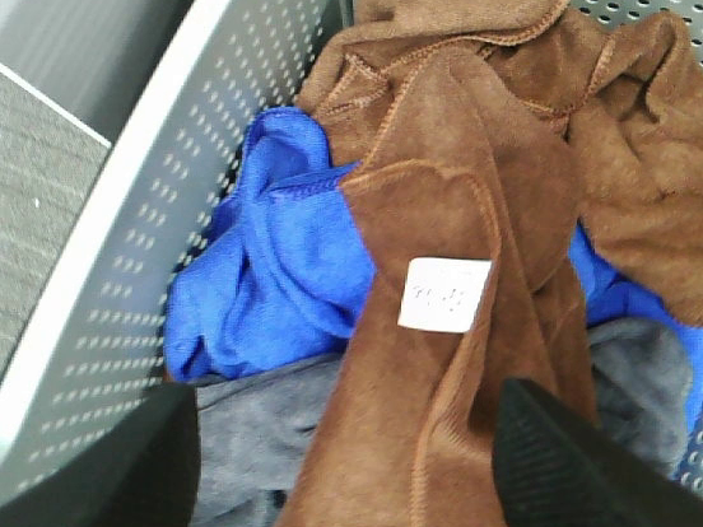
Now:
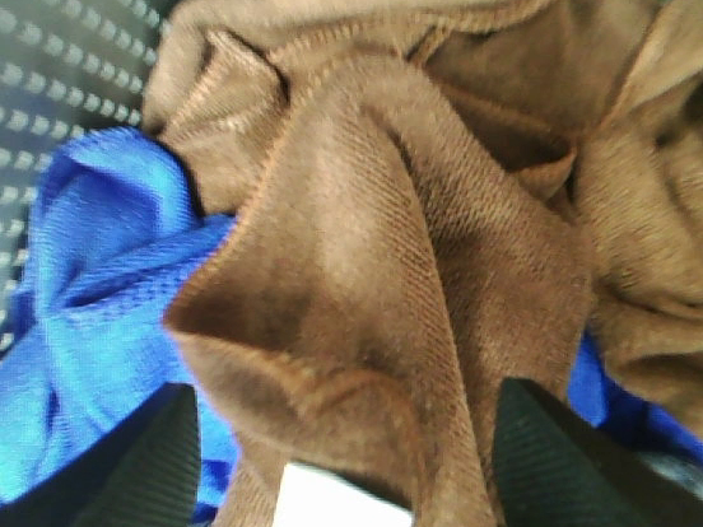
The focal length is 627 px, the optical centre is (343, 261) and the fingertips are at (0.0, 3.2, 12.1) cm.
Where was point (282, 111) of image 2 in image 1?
[392, 94]
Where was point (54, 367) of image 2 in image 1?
[254, 238]
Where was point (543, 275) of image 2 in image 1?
[554, 174]
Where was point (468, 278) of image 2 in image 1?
[510, 179]
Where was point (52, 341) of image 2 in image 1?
[257, 218]
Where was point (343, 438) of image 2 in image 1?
[449, 226]
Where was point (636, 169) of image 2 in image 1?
[605, 124]
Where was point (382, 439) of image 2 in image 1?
[472, 223]
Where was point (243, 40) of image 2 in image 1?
[365, 61]
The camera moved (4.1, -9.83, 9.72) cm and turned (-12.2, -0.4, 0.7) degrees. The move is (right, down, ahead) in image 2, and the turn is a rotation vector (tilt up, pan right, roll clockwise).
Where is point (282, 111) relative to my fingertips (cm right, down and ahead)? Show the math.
Match in image 1: (392, 94)
Lens distortion: small
Without the rotation = (392, 94) rotated by (12.2, 0.4, -0.7) degrees = (398, -61)
Parallax in y = -61 − 111 = -172 px
Pixels from centre = -61 − 261 = -322 px
Depth = (focal length × move down − pixels from centre × move ahead) / parallax = (627 × (-9.83) − (-322) × 9.72) / (-172) = (-6163.41 − (-3129.84)) / (-172) = -3033.57 / (-172) = 17.6 cm
Right of the camera = (x − centre x) × depth / focal length = (282 − 343) × 17.6 / 627 = -1.7 cm
Down from the camera = (y − centre y) × depth / focal length = (111 − 261) × 17.6 / 627 = -4.2 cm
Offset = (right, down, depth) − fingertips = (-1.7, -4.2, 17.6) − (0.0, 3.2, 12.1) = (-1.7, -7.4, 5.5) cm
Between the fingers? no
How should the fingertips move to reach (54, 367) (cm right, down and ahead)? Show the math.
Match in image 1: (254, 238)
Lens distortion: small
Without the rotation = (254, 238) rotated by (12.2, 0.4, -0.7) degrees = (255, 102)
Parallax in y = 102 − 367 = -265 px
Pixels from centre = 102 − 261 = -159 px
Depth = (focal length × move down − pixels from centre × move ahead) / parallax = (627 × (-9.83) − (-159) × 9.72) / (-265) = (-6163.41 − (-1545.48)) / (-265) = -4617.93 / (-265) = 17.4 cm
Right of the camera = (x − centre x) × depth / focal length = (54 − 343) × 17.4 / 627 = -8.0 cm
Down from the camera = (y − centre y) × depth / focal length = (367 − 261) × 17.4 / 627 = 2.9 cm
Offset = (right, down, depth) − fingertips = (-8.0, 2.9, 17.4) − (0.0, 3.2, 12.1) = (-8.0, -0.3, 5.3) cm
Between the fingers? no
